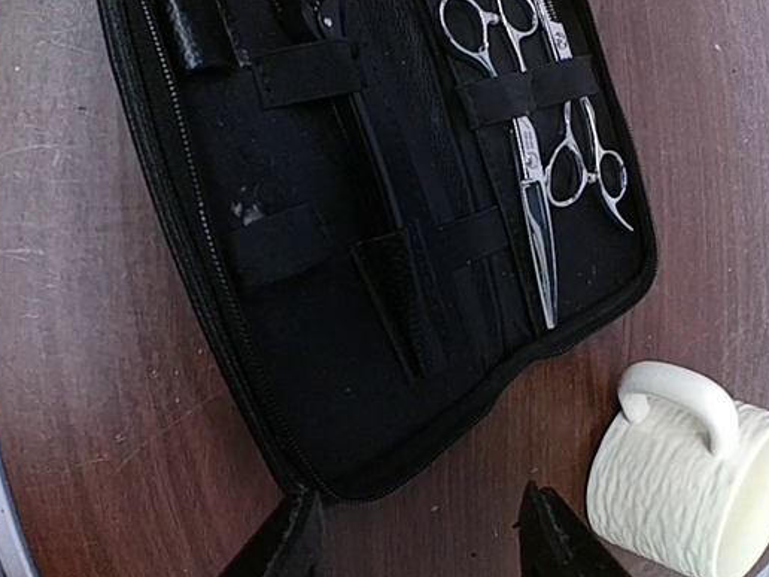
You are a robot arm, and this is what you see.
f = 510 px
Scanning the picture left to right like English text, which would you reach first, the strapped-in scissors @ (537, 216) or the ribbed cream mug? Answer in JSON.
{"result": "the strapped-in scissors"}
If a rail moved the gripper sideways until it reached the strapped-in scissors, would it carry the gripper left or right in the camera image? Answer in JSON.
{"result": "right"}
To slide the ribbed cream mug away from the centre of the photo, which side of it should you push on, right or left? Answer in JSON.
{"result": "left"}
